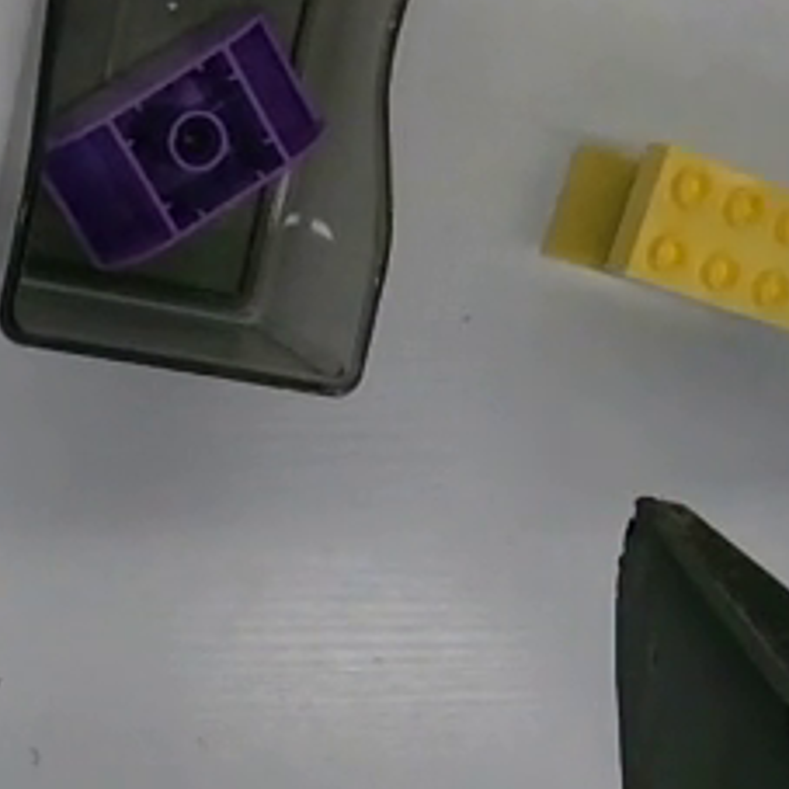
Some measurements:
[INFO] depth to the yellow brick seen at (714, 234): 31.9 centimetres
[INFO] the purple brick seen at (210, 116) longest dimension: 6.1 centimetres
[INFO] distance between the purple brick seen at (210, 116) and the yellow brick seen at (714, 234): 12.1 centimetres
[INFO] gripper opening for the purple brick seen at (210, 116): 3.5 centimetres
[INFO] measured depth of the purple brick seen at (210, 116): 29.6 centimetres
